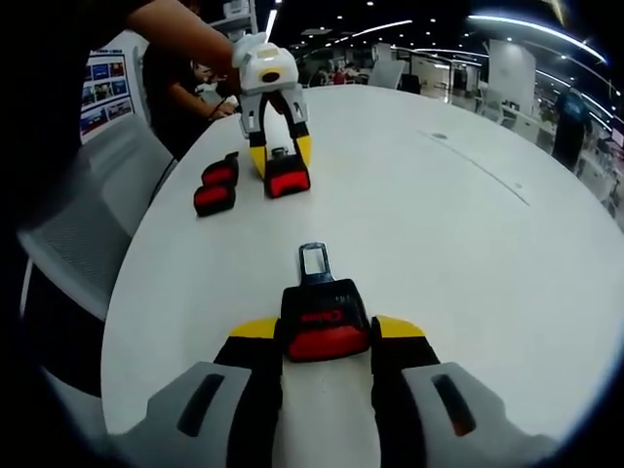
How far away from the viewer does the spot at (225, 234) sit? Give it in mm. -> 210
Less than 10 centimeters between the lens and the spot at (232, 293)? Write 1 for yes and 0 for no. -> 0
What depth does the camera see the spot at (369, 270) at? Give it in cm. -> 16.1
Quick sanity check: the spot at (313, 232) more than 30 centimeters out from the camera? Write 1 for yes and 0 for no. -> 0
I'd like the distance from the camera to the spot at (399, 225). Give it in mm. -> 193
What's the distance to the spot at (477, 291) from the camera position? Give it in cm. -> 12.8
